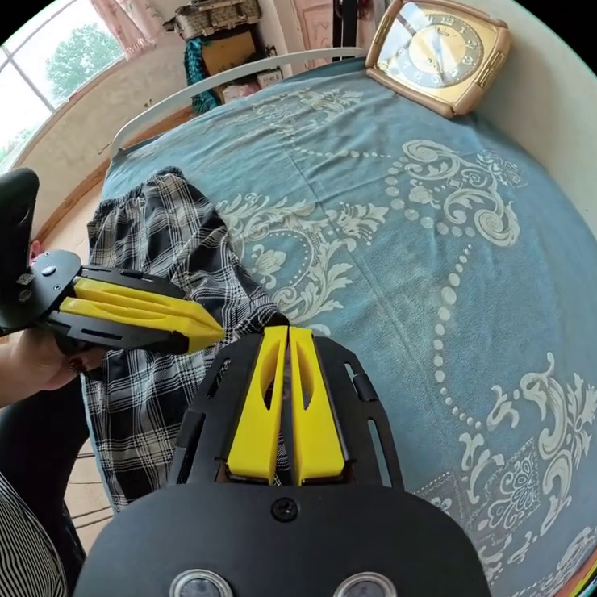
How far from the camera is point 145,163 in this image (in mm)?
585

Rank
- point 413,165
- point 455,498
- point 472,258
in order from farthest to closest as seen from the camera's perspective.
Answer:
1. point 413,165
2. point 472,258
3. point 455,498

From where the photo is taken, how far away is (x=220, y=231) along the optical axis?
364 millimetres

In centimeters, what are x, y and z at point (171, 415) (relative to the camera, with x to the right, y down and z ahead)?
(-17.1, 15.2, 24.5)

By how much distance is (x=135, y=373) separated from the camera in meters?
0.28

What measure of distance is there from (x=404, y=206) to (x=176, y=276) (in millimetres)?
382

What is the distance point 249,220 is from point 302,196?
0.329 ft

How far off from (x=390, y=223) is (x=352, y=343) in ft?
0.65

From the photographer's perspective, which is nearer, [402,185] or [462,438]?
[462,438]

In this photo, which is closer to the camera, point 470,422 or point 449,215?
point 470,422

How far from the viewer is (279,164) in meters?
0.43

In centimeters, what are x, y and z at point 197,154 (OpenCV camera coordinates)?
(-26.5, -40.5, 52.3)

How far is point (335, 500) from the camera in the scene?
0.04 meters

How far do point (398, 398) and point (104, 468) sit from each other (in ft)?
1.51

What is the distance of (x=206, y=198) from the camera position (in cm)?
41.2

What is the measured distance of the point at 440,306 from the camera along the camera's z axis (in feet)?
0.87

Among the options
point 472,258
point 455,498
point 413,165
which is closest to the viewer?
point 455,498

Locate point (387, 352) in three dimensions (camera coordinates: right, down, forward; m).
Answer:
(0.107, 0.061, 0.253)

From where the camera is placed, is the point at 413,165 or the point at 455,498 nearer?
the point at 455,498

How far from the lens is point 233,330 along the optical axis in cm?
26.4

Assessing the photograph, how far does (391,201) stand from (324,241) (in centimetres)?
14.2

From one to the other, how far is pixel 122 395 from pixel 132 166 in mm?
772

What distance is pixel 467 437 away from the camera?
7.31 inches
